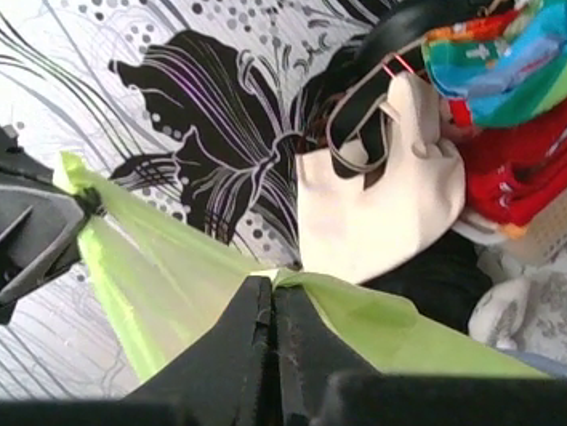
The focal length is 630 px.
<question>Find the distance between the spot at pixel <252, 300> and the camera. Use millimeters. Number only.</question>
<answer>122</answer>
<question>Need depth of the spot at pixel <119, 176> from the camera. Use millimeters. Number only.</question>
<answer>826</answer>
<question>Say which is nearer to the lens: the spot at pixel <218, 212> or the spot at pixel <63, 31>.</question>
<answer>spot at pixel <63, 31></answer>
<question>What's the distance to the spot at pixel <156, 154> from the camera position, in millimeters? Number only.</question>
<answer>843</answer>
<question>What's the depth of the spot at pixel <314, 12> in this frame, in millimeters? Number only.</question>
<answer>899</answer>
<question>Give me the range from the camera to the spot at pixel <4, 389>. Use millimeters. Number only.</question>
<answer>822</answer>
